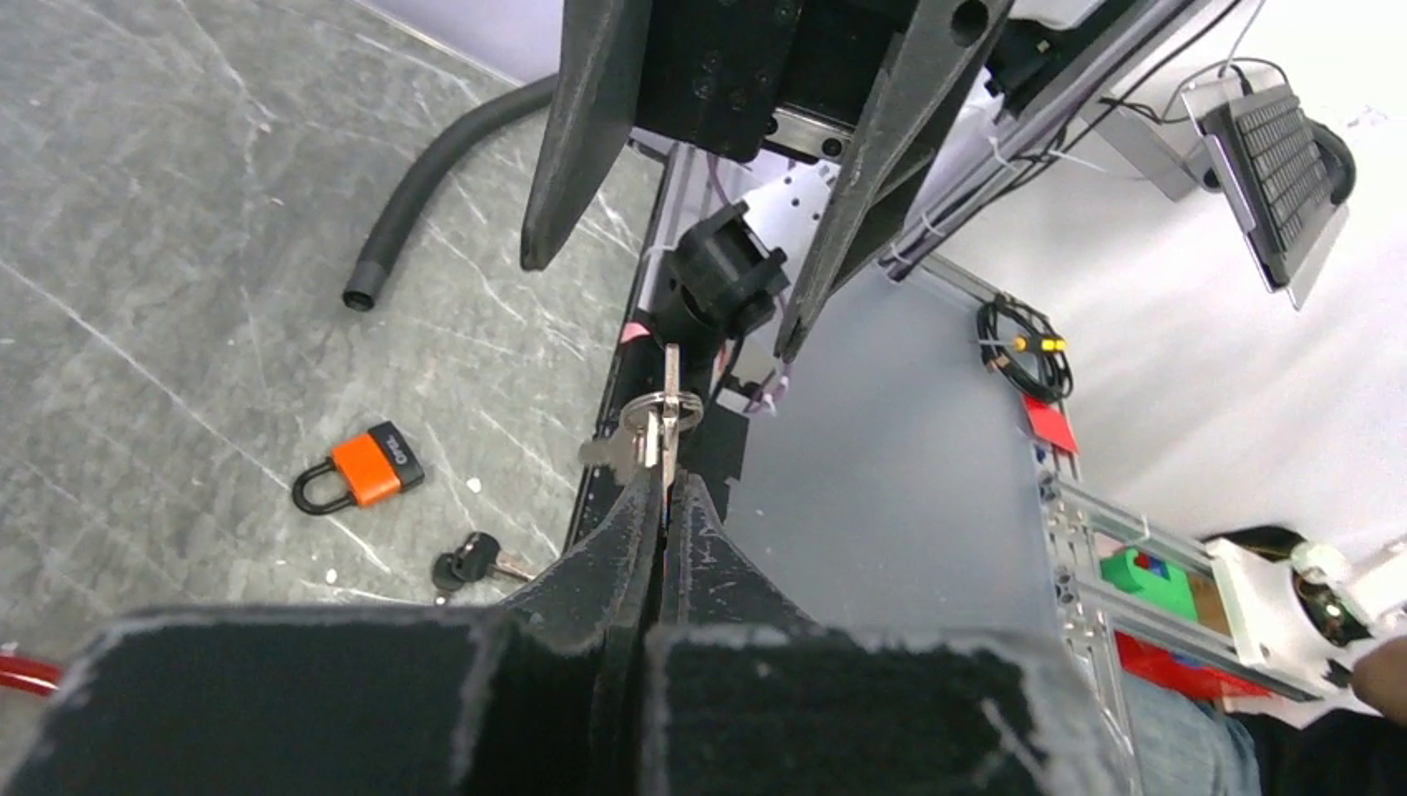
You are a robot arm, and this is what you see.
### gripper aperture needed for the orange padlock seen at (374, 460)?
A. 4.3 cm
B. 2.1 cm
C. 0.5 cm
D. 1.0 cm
A. 4.3 cm

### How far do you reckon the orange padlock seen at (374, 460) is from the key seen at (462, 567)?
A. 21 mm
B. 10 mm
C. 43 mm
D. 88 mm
D. 88 mm

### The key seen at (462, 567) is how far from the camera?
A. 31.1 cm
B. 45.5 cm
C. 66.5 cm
B. 45.5 cm

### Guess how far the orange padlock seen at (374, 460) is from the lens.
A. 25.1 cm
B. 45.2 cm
B. 45.2 cm

